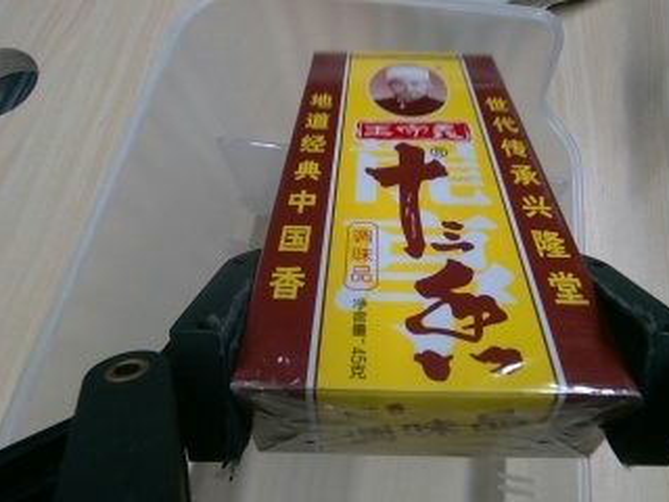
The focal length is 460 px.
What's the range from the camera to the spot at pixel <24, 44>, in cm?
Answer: around 27.8 centimeters
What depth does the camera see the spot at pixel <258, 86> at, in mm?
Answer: around 180 millimeters
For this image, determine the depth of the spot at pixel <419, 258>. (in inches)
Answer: around 3.2 inches
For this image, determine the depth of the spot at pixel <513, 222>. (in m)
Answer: around 0.087 meters
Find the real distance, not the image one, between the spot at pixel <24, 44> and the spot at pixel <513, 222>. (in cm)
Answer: around 31.0 centimeters
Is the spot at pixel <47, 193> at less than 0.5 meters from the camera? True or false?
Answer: true
